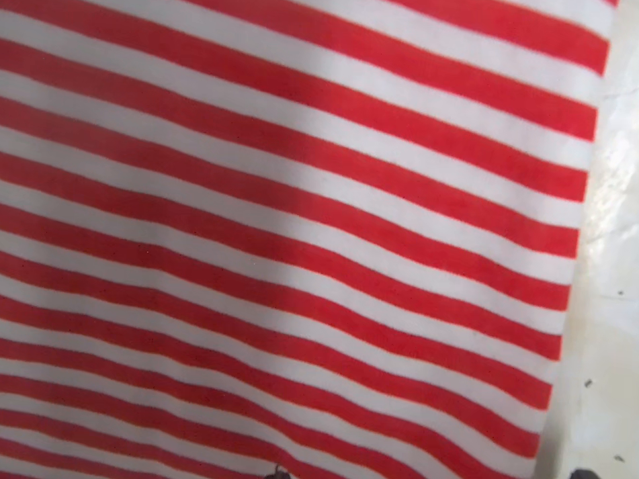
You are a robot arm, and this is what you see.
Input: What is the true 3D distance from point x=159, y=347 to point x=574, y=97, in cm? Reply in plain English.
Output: The straight-line distance between point x=159, y=347 and point x=574, y=97 is 9.6 cm.
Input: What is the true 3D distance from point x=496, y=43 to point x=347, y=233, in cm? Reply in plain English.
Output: The straight-line distance between point x=496, y=43 and point x=347, y=233 is 4.1 cm.
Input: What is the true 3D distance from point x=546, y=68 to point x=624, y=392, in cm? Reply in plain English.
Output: The straight-line distance between point x=546, y=68 and point x=624, y=392 is 6.5 cm.
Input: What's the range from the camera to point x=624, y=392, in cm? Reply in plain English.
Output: The camera is separated from point x=624, y=392 by 8.4 cm.
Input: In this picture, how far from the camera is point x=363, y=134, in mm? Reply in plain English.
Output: Point x=363, y=134 has a depth from the camera of 81 mm.
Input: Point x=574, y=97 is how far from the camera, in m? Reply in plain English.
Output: In camera coordinates, point x=574, y=97 has a depth of 0.070 m.
